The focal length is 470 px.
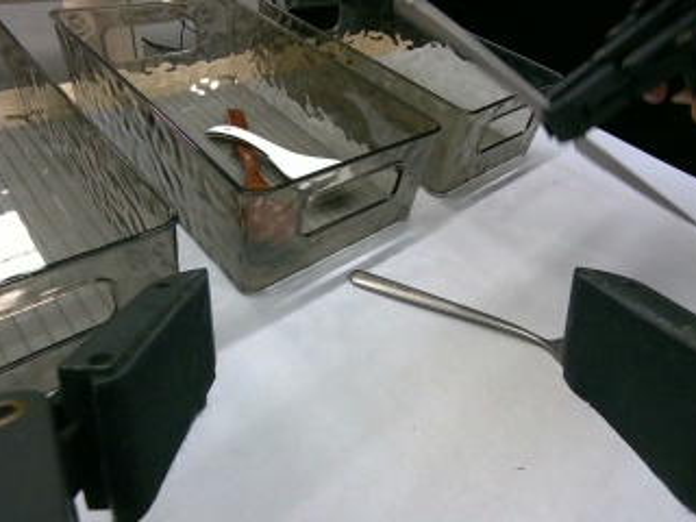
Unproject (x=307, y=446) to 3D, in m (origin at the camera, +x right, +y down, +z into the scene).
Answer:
(-0.019, 0.088, 0.223)

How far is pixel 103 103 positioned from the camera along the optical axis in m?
0.336

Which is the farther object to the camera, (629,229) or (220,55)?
(220,55)

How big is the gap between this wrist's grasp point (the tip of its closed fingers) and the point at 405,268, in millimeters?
210

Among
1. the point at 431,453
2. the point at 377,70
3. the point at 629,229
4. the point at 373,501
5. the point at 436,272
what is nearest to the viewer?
the point at 373,501

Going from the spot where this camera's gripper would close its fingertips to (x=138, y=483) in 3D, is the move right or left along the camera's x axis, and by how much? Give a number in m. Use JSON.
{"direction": "left", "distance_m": 0.041}

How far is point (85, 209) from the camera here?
306 millimetres

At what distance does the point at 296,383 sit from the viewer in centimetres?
24.6

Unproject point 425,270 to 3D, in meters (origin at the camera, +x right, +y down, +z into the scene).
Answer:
(0.053, 0.007, 0.323)

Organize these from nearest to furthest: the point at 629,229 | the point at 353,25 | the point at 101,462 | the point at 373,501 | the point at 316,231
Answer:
the point at 101,462, the point at 373,501, the point at 316,231, the point at 629,229, the point at 353,25

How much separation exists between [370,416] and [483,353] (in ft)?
0.275

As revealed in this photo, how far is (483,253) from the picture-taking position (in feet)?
1.135

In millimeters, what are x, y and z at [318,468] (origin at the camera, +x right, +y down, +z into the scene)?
(-13, 96, 217)

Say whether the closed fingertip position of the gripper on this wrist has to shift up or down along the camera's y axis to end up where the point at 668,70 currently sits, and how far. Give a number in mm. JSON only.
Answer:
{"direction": "up", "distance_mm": 101}

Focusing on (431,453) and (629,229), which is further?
(629,229)

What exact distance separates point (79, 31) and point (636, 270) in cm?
46.8

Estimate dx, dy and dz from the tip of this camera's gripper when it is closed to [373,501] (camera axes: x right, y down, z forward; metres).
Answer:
(0.001, 0.100, 0.097)

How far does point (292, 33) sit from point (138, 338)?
1.231 ft

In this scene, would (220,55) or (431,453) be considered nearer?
(431,453)

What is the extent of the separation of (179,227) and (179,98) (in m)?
0.175

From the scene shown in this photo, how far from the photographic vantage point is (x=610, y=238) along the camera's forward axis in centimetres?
38.7

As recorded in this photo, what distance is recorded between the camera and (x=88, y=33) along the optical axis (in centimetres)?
36.7

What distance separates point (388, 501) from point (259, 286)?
13.6cm

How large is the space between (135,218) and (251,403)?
0.117m

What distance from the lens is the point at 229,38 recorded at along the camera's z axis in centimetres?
44.6

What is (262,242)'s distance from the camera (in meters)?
0.257

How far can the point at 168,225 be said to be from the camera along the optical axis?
0.204 metres
